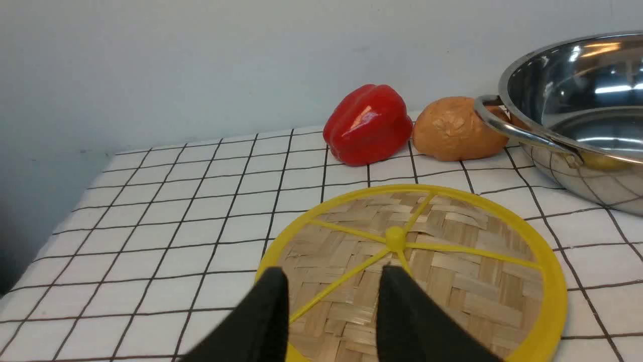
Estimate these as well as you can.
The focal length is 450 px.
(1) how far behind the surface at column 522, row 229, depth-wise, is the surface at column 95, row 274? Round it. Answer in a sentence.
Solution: The surface at column 95, row 274 is farther from the camera than the surface at column 522, row 229 by 6 cm.
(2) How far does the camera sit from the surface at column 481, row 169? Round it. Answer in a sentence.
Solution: From the viewpoint of this photo, the surface at column 481, row 169 is 43 cm away.
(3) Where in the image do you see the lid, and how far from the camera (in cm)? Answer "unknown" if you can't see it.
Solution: column 442, row 262, 30 cm
